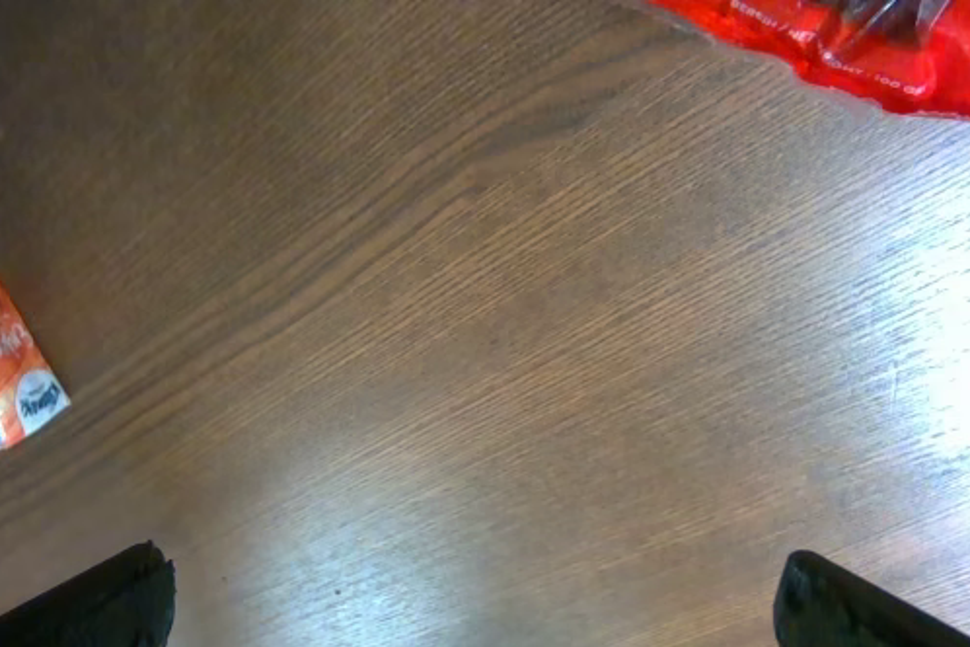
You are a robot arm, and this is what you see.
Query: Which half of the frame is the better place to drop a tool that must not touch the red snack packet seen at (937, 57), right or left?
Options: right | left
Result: left
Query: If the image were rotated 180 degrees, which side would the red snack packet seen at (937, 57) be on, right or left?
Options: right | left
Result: left
